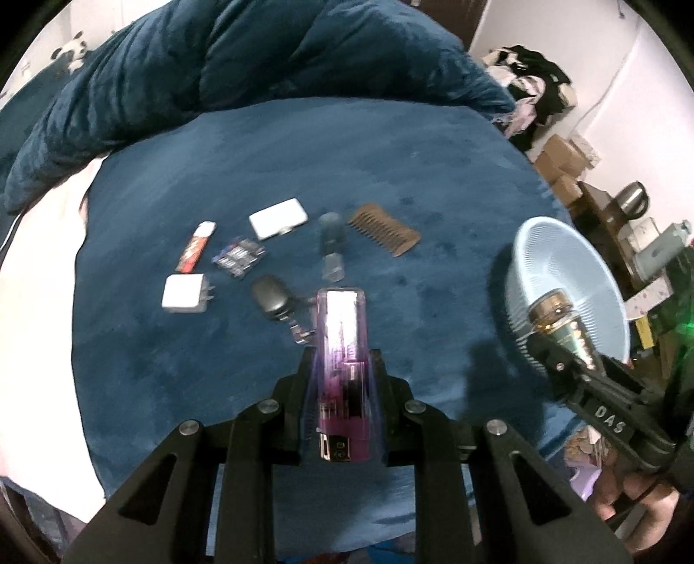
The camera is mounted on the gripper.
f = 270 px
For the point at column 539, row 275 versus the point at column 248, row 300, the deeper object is the point at column 539, row 275.
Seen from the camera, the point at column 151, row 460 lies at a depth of 5 centimeters.
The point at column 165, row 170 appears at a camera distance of 38 centimeters.
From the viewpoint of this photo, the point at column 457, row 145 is 50 centimeters away.
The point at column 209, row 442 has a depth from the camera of 6 centimeters.
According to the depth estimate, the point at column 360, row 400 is 11 centimeters from the camera.
